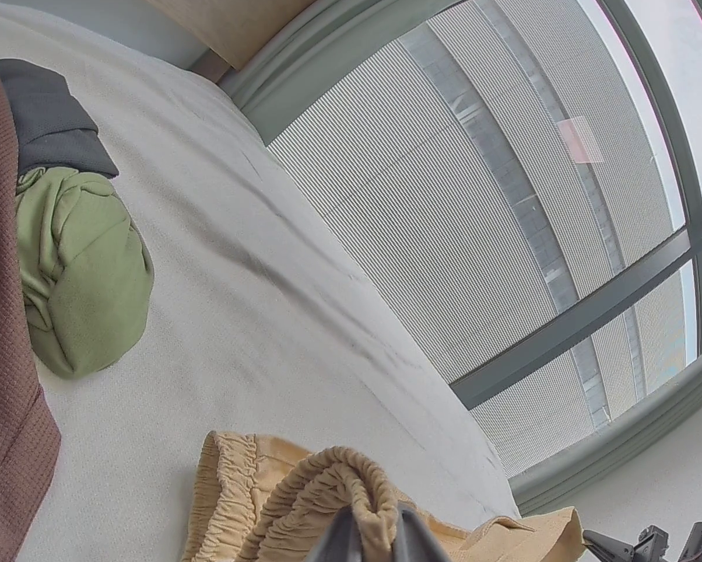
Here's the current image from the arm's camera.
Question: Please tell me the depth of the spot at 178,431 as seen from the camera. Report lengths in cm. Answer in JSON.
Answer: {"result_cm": 15.7}

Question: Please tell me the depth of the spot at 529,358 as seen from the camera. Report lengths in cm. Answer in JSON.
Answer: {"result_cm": 121.3}

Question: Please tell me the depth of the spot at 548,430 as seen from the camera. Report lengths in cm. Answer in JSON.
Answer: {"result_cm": 131.4}

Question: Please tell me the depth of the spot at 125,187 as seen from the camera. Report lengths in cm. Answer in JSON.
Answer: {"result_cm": 24.4}

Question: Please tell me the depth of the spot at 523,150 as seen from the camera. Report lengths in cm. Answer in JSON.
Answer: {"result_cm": 106.9}

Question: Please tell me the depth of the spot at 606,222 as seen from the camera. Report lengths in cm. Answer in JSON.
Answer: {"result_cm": 111.6}

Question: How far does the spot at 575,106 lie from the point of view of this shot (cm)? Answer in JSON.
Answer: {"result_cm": 100.0}

